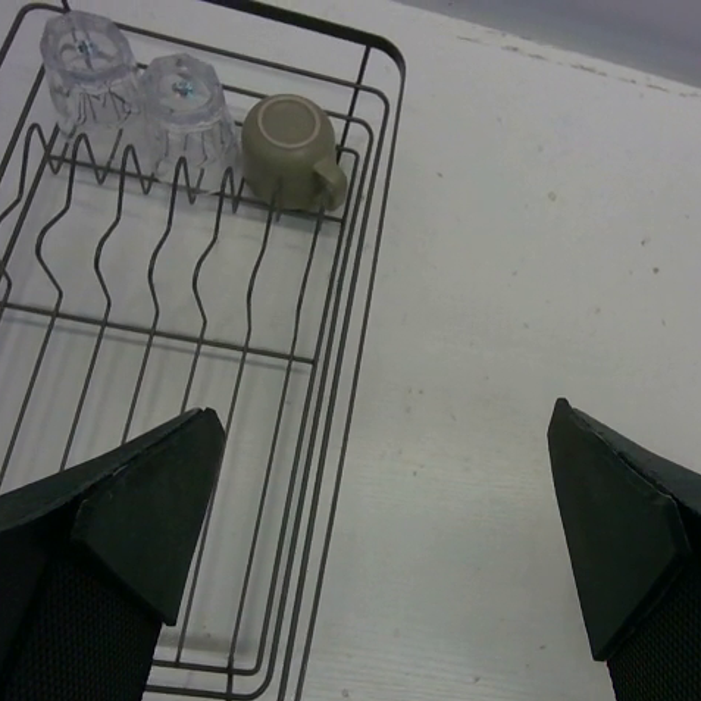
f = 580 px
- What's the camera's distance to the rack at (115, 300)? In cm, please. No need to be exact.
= 39
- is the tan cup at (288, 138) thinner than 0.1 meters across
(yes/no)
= yes
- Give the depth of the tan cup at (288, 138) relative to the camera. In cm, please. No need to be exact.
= 36
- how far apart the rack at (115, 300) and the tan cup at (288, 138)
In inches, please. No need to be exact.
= 6
